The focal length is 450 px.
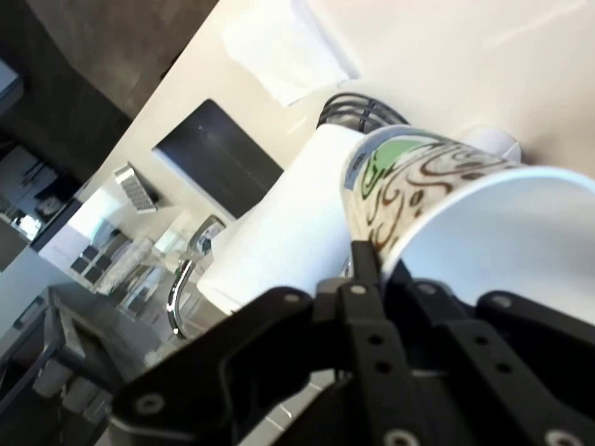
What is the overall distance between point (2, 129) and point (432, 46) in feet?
17.447

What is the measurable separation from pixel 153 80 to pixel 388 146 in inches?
95.99

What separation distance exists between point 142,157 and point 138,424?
1377mm

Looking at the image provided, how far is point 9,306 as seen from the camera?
9.290 feet

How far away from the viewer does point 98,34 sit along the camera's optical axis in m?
2.320

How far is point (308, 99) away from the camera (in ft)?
2.236

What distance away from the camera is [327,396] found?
0.090 m

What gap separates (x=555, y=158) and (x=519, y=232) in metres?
0.399

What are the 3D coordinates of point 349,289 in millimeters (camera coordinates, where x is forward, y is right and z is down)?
(128, 14, 19)

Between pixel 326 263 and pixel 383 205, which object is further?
pixel 326 263

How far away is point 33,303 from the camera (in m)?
2.870

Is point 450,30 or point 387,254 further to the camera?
point 450,30

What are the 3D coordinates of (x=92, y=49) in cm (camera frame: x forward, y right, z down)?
(250.5, -114.4, -96.8)

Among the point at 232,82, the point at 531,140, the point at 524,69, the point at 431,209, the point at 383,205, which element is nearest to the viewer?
the point at 431,209

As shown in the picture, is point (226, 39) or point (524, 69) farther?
point (226, 39)

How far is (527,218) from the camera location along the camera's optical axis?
0.603 ft

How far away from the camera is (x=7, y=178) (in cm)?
449.7

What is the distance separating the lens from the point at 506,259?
0.653 feet

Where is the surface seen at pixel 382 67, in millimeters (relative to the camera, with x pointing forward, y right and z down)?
(558, 103, -189)

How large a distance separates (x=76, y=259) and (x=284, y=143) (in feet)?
8.128

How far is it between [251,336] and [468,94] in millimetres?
494

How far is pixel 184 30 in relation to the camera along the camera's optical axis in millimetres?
1886

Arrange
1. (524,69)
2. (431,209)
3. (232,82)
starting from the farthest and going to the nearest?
(232,82), (524,69), (431,209)
